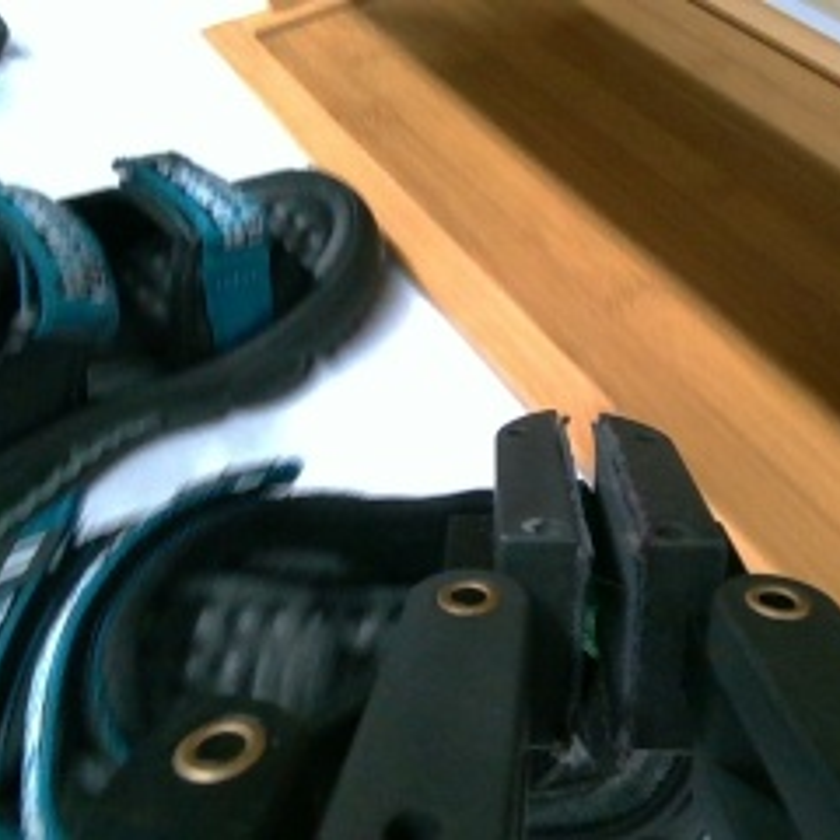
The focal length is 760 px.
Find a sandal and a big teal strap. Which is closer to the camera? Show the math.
Sandal: at (75, 323), depth: about 17.9 cm
Big teal strap: at (204, 201), depth: about 20.6 cm
Comparison: 17.9 < 20.6
Closer: sandal
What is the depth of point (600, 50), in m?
0.35
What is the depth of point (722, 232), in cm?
27.7
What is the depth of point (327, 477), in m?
0.23
